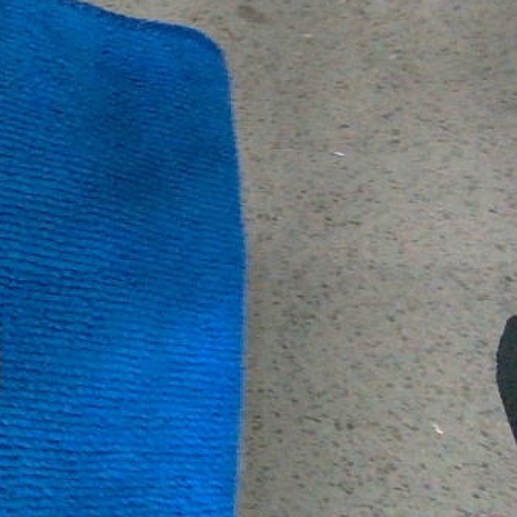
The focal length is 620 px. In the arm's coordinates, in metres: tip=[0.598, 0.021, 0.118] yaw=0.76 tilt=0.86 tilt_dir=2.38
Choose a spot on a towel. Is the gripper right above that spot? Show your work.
Towel: pixel (48, 156)
Spot straight below the gripper: (225, 375)
Error right in the picture ≈ -0.048 m
Error up in the picture ≈ 0.053 m
Picture right, in the arm's axes = (cos(yaw), sin(yaw)) = (cos(0.76), sin(0.76)) = (0.725, 0.689)
Picture up, in the arm's axes = (-sin(yaw), cos(yaw)) = (-0.689, 0.725)
Move = error right * picture right + error up * picture up = -0.048 * (0.725, 0.689) + 0.053 * (-0.689, 0.725) = (-0.071, 0.005) m
New position = tip + move = (0.598, 0.021) + (-0.071, 0.005) = (0.527, 0.026) m
Distance to move = sqrt((-0.071)^2 + 0.005^2) = 0.071 m
Lined up (within 0.02 m)? 0.071 >= 0.02, so no
